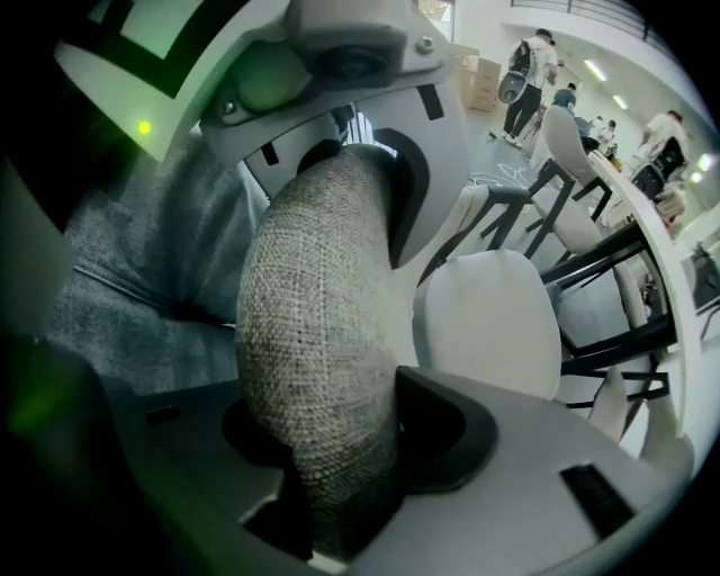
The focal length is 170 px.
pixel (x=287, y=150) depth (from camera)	64 millimetres.
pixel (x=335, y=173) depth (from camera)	72 millimetres.
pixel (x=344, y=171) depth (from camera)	67 millimetres.
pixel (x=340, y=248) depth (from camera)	71 millimetres.
